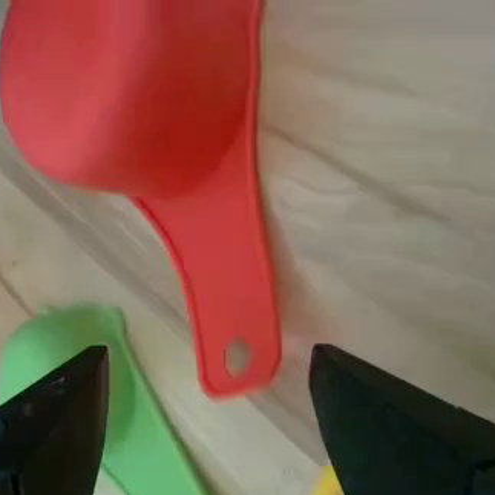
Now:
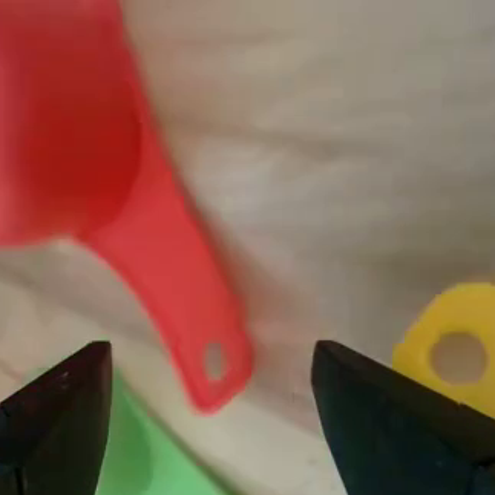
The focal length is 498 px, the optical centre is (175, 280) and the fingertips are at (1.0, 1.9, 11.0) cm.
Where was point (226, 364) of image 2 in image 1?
[249, 363]
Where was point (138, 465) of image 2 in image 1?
[119, 419]
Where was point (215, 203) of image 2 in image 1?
[281, 215]
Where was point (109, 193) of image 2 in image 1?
[185, 172]
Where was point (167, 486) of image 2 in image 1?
[140, 449]
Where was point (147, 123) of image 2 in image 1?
[250, 122]
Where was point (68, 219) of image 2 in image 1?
[138, 184]
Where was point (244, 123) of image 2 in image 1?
[339, 154]
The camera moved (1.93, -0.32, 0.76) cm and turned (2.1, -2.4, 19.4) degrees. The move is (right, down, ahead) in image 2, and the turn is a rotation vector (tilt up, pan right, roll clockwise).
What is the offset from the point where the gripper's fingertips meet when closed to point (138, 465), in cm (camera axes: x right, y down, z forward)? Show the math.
Match in image 1: (119, 419)
Lens distortion: small
Corrected for the turn = (119, 419) rotated by (-2.1, 2.4, -19.4) degrees = (192, 446)
Disparity in x = 192 - 138 = 54 px
Pixels from centre = 192 - 175 = 17 px
Depth = (focal length * move right - pixels from centre * move ahead) / disparity = (498 * 1.93 - 17 * 0.76) / 54 = (961.14 - 12.92) / 54 = 948.22 / 54 = 17.6 cm
Right of the camera = (x - centre x) * depth / focal length = (138 - 175) * 17.6 / 498 = -1.3 cm
Down from the camera = (y - centre y) * depth / focal length = (465 - 280) * 17.6 / 498 = 6.5 cm
From the fingertips = (right, down, depth) - fingertips = (-1.3, 6.5, 17.6) - (1.0, 1.9, 11.0) = (-2.3, 4.6, 6.6) cm
If I closed now, would that point be between the fingertips? no
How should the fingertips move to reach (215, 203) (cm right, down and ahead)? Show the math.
Match in image 1: (281, 215)
Lens distortion: small
Corrected for the turn = (281, 215) rotated by (-2.1, 2.4, -19.4) degrees = (277, 198)
Disparity in x = 277 - 215 = 62 px
Pixels from centre = 277 - 175 = 102 px
Depth = (focal length * move right - pixels from centre * move ahead) / disparity = (498 * 1.93 - 102 * 0.76) / 62 = (961.14 - 77.52) / 62 = 883.62 / 62 = 14.3 cm
Right of the camera = (x - centre x) * depth / focal length = (215 - 175) * 14.3 / 498 = 1.1 cm
Down from the camera = (y - centre y) * depth / focal length = (203 - 280) * 14.3 / 498 = -2.2 cm
From the fingertips = (right, down, depth) - fingertips = (1.1, -2.2, 14.3) - (1.0, 1.9, 11.0) = (0.1, -4.1, 3.3) cm
If I closed now, would that point be between the fingertips? no
